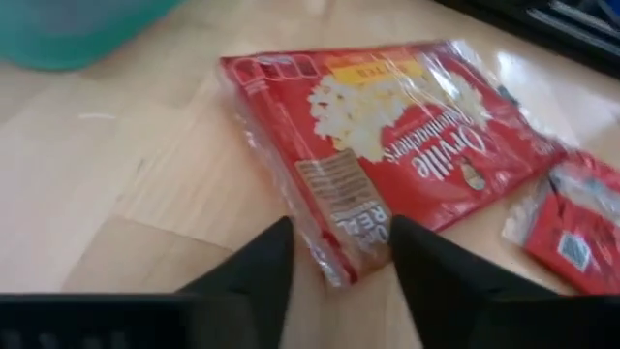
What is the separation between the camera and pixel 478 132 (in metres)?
0.157

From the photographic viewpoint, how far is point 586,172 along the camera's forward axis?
16.8 cm

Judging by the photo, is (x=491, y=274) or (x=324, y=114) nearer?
(x=491, y=274)

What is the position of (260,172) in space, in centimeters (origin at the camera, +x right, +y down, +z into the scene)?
(-2.0, -0.2, 12.0)

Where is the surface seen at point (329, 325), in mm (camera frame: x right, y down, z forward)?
(5, 46, 97)

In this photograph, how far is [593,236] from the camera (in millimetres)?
141

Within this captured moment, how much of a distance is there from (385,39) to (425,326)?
0.614ft

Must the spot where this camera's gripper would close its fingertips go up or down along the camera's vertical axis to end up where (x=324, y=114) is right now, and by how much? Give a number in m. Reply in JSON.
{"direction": "up", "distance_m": 0.045}

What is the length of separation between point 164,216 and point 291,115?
0.059 m

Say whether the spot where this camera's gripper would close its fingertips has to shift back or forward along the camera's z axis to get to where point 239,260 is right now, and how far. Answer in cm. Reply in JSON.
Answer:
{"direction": "back", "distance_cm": 3.8}

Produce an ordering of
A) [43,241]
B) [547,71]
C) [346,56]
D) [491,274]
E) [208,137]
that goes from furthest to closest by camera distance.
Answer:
[547,71] → [346,56] → [208,137] → [43,241] → [491,274]

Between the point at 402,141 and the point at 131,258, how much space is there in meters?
0.109

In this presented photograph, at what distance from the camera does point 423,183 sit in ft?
0.410

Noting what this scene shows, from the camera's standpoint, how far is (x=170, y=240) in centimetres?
9.6

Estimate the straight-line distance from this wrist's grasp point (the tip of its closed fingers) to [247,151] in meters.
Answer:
0.048

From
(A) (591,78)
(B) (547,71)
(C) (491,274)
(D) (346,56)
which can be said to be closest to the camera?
(C) (491,274)

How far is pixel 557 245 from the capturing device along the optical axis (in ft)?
0.442

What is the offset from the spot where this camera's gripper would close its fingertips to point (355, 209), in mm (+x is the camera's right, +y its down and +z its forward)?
(5, -8, 0)

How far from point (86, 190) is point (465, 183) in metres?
0.140

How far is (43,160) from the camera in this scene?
98 millimetres

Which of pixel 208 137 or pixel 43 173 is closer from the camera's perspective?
pixel 43 173

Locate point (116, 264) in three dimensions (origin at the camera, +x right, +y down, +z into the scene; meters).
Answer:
(-0.056, 0.025, 0.088)

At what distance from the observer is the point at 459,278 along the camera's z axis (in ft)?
0.206

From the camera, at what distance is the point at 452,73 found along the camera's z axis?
0.185 metres

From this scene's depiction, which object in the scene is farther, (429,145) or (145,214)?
(429,145)

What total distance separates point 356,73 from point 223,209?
0.094 meters

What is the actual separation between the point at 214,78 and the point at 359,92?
0.067 m
